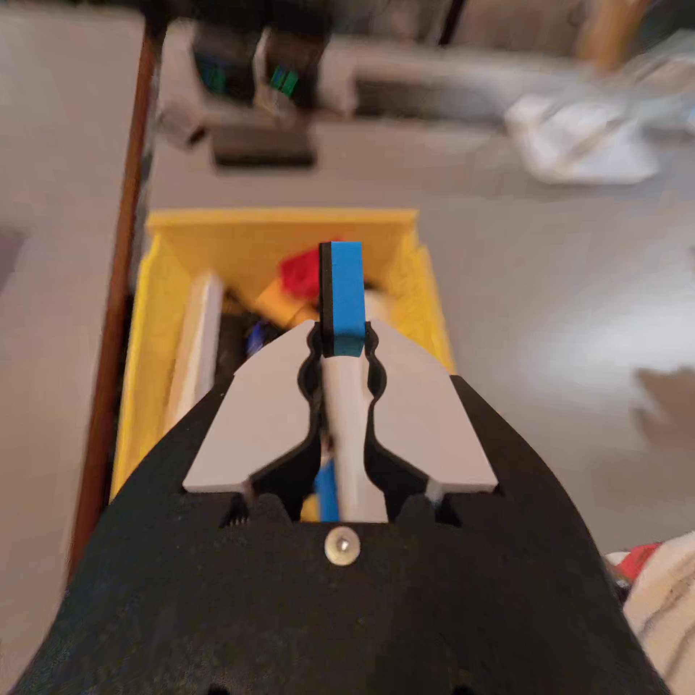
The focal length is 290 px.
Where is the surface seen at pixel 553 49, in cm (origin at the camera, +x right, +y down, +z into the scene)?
(137.9, -199.7, 195.1)

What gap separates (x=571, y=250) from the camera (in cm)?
41.2

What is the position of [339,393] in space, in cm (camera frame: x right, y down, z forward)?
(-0.6, 3.7, 23.3)

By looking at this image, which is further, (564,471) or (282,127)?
(282,127)

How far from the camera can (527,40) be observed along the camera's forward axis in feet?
6.37

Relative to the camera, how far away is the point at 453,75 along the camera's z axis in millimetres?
501

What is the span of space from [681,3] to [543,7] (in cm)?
303.2

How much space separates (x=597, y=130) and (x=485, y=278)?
388 mm

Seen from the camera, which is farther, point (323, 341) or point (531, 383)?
point (531, 383)

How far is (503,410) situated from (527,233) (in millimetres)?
261

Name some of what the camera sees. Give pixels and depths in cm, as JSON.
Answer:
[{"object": "yellow bin", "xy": [263, 233], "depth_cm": 24.5}, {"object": "white bar", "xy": [199, 338], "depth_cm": 23.4}, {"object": "blue block", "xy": [348, 297], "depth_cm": 13.4}, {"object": "grey table", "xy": [526, 300], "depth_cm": 37.3}, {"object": "red brick", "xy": [299, 272], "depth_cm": 27.9}]

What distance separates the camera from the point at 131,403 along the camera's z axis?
176 mm

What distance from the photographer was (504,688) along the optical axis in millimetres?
37

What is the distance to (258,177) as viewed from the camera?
0.37 m

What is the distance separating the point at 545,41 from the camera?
1966 mm

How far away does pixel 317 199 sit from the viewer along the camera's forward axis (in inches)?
14.79

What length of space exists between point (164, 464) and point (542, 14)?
135.74 inches

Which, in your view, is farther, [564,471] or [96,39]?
[96,39]
